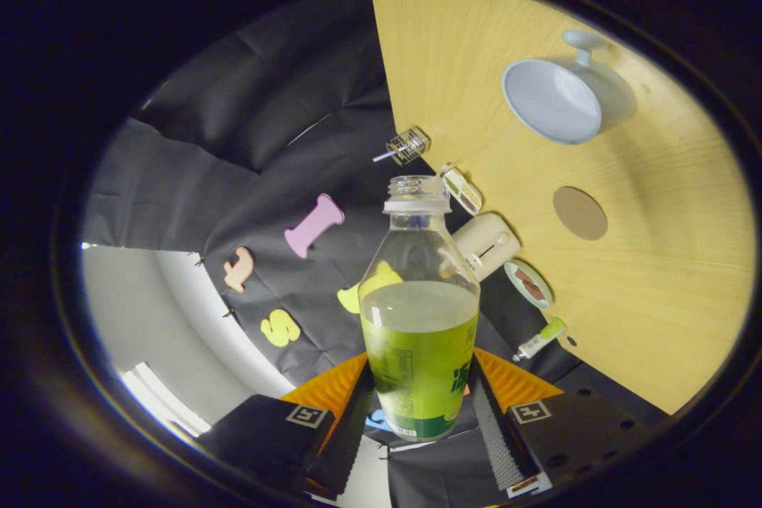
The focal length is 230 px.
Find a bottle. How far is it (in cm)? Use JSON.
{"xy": [419, 288], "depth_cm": 9.8}
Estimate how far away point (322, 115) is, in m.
0.728
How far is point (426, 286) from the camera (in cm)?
9.9
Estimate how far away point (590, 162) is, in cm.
19.1
